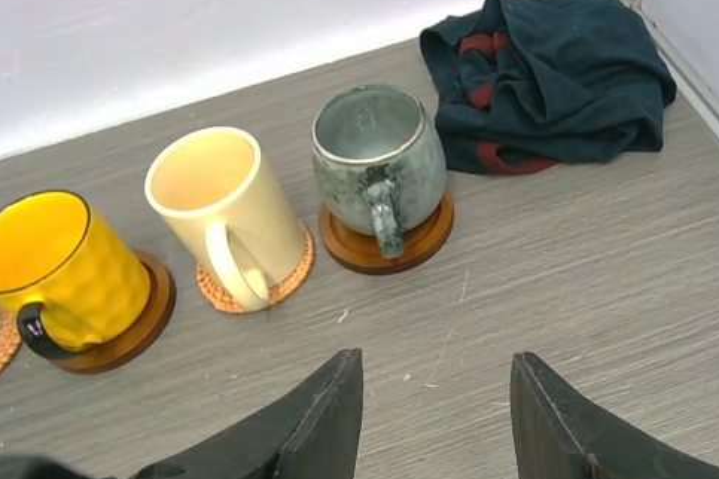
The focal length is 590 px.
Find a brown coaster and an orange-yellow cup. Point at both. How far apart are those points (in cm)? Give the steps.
Brown coaster: at (356, 250), depth ≈ 45.0 cm
Orange-yellow cup: at (79, 295), depth ≈ 39.0 cm
Offset across the image ≈ 18.1 cm
Depth offset = 45.0 - 39.0 = 6.0 cm
Straight-line distance = √(offset across the image² + depth offset²) = √(18.1² + 6.0²) = 19.1 cm
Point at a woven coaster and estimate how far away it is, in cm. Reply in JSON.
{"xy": [2, 347], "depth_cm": 45.2}
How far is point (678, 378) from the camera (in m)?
0.376
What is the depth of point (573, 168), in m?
0.483
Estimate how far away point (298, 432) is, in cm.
9.2
